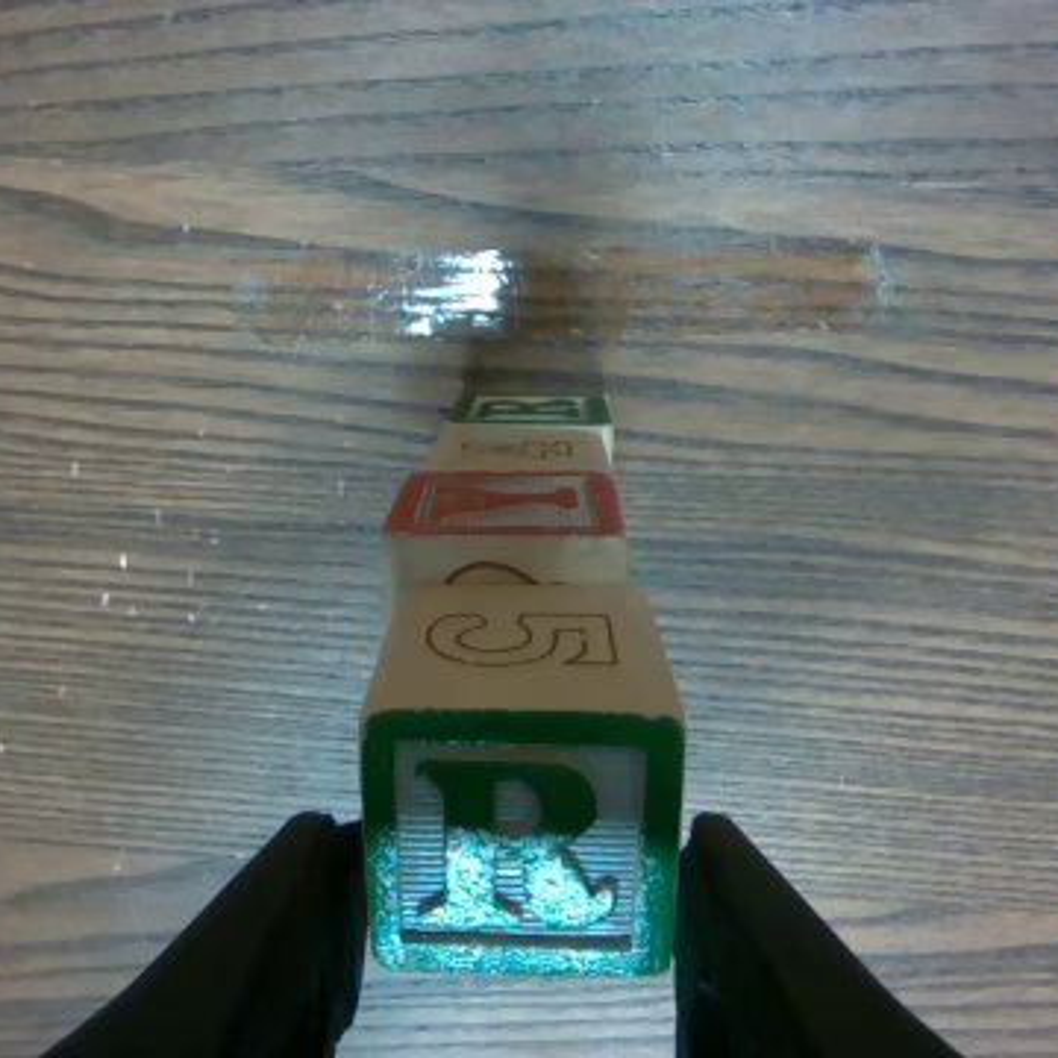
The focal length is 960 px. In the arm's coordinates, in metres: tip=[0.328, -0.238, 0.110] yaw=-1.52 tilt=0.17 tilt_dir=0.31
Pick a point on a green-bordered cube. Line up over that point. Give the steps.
Green-bordered cube: pixel (521, 721)
Going straight down, the gripper lands at: (480, 870)
Gap right in the picture ≈ 0.003 m
Gap up in the picture ≈ 0.018 m
Picture right, in the arm's axes = (cos(yaw), sin(yaw)) = (cos(-1.52), sin(-1.52)) = (0.051, -0.999)
Picture up, in the arm's axes = (-sin(yaw), cos(yaw)) = (0.999, 0.051)
Move = gap right × picture right + gap up × picture up = 0.003 × (0.051, -0.999) + 0.018 × (0.999, 0.051) = (0.018, -0.002) m
Goal = tip + move = (0.328, -0.238) + (0.018, -0.002) = (0.346, -0.240) m
Length of the move = √(0.018² + (-0.002)²) = 0.018 m
Lined up already (within 0.02 m)? 0.018 < 0.02, so yes
